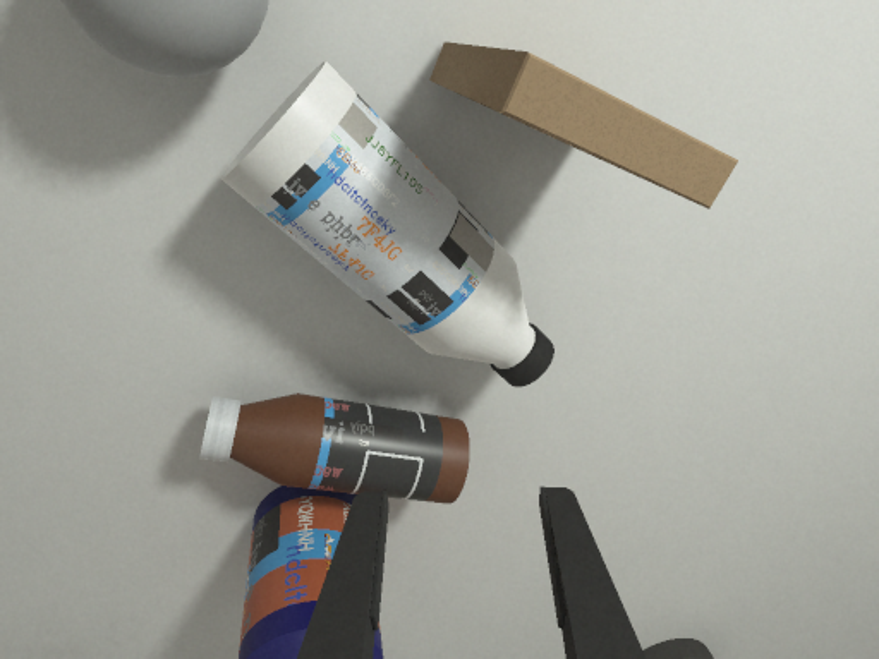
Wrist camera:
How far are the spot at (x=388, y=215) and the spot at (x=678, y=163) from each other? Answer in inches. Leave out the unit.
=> 3.9
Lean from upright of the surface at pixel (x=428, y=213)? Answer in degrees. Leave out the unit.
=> 51
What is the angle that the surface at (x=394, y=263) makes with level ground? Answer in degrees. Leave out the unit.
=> 8
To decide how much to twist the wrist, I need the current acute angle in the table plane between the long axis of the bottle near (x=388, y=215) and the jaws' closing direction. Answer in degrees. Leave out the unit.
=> 50
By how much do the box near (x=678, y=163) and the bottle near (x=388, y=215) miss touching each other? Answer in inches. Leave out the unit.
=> 1.0
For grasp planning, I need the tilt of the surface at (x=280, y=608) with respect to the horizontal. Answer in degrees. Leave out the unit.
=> 89
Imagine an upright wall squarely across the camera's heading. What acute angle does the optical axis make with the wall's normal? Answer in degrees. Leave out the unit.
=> 60
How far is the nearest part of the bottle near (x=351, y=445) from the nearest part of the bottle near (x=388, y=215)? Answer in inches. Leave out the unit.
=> 1.4
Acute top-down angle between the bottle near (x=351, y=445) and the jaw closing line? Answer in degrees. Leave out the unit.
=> 21
